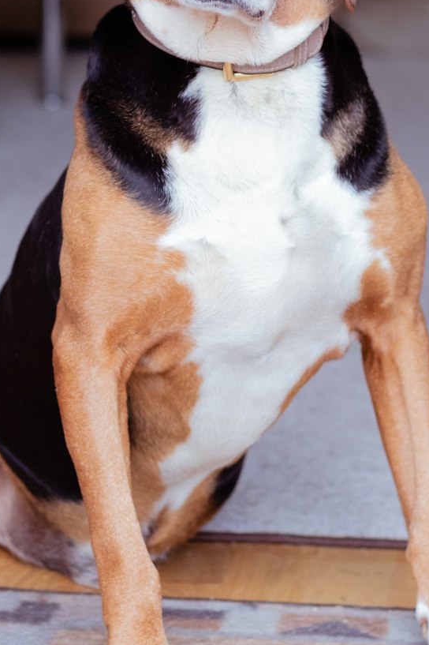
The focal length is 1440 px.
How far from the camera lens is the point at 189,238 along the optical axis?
1587 mm

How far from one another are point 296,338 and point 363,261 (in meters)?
0.12

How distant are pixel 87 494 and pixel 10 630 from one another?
29 centimetres

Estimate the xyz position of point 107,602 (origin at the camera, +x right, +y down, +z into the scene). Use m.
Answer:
(-0.12, 0.31, 1.60)

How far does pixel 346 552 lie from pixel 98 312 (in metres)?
0.61

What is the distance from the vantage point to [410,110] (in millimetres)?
4361

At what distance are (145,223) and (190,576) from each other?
58 cm

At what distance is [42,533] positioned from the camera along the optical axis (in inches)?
76.0

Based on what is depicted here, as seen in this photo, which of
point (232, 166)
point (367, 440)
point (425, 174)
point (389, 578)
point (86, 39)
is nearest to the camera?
point (232, 166)

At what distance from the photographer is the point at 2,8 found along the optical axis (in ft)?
16.4

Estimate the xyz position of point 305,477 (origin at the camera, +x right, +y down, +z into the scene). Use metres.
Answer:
(0.14, 0.24, 2.24)

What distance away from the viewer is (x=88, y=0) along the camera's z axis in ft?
16.2

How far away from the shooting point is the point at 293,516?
2.12 metres

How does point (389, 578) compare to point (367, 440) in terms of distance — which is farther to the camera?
point (367, 440)

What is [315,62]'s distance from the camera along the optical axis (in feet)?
5.48

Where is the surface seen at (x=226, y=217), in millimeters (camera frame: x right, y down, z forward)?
(14, -116, 1597)

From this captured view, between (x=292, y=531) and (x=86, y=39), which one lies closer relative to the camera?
(x=292, y=531)

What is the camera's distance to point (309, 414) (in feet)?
8.09

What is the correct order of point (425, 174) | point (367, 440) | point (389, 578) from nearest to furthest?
1. point (389, 578)
2. point (367, 440)
3. point (425, 174)

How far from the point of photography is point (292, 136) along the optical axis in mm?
1620

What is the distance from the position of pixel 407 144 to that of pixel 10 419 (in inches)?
93.4

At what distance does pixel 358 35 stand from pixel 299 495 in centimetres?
344
